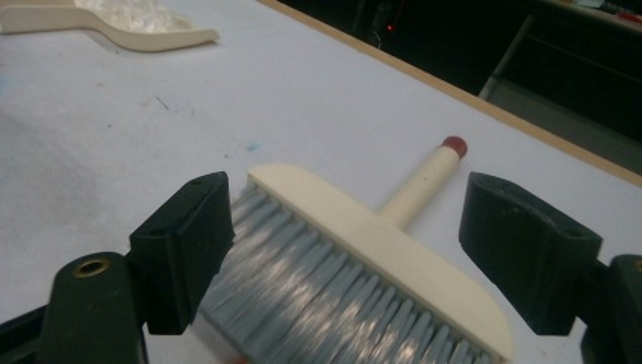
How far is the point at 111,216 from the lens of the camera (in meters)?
0.176

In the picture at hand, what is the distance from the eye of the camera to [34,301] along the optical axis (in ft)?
0.456

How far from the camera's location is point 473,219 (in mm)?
93

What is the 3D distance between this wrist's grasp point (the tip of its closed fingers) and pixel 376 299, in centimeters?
7.0

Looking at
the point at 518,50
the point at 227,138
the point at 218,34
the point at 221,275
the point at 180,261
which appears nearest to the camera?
the point at 180,261

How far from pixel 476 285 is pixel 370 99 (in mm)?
231

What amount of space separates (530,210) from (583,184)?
30.9 centimetres

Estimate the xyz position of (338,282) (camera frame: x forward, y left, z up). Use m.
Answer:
(0.162, -0.009, -0.049)

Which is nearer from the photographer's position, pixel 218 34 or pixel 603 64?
pixel 218 34

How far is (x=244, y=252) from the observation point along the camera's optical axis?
0.539ft

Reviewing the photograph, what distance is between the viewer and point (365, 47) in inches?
20.73

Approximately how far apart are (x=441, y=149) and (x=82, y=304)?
10.14 inches

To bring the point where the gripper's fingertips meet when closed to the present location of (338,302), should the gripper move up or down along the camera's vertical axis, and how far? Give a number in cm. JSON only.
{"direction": "down", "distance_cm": 4.8}

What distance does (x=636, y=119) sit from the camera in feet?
3.965

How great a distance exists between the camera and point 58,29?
311mm

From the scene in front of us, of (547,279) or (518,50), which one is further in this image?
(518,50)

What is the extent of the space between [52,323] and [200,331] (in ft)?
0.335

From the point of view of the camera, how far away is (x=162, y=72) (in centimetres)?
29.8

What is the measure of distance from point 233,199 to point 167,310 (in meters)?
0.138

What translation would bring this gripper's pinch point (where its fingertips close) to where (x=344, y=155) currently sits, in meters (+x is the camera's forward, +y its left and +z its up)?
(0.152, -0.011, 0.030)

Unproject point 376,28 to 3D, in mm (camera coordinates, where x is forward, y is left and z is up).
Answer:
(1804, -312, 852)

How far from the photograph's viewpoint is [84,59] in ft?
0.933

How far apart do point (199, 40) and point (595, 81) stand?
1483 mm

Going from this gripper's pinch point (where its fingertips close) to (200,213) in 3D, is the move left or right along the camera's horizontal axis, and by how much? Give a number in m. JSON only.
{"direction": "left", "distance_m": 0.037}

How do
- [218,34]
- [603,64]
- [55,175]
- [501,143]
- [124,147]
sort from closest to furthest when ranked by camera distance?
[55,175], [124,147], [501,143], [218,34], [603,64]

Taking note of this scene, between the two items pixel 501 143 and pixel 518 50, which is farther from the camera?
pixel 518 50

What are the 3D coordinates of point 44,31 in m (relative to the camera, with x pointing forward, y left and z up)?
(0.306, 0.257, 0.142)
